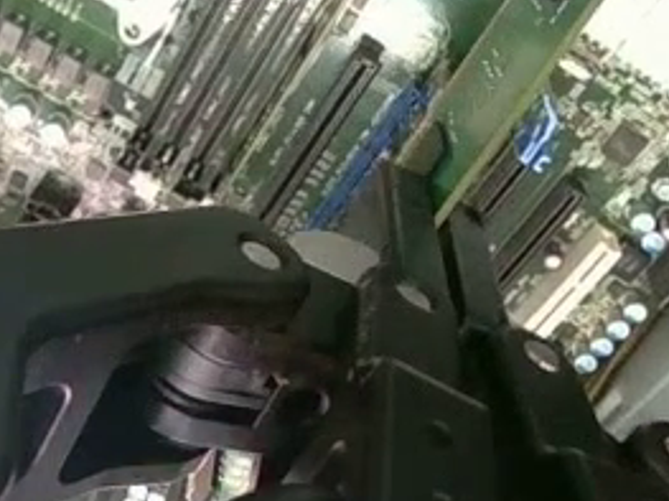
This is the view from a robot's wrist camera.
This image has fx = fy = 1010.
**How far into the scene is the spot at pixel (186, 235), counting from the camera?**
4.5 inches

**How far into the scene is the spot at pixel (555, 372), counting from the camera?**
5.1 inches

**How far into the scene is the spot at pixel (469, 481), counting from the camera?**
3.5 inches

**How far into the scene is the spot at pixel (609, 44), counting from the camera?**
12.0 inches

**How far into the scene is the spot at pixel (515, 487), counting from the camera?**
4.3 inches

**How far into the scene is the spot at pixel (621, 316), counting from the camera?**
14.1 inches

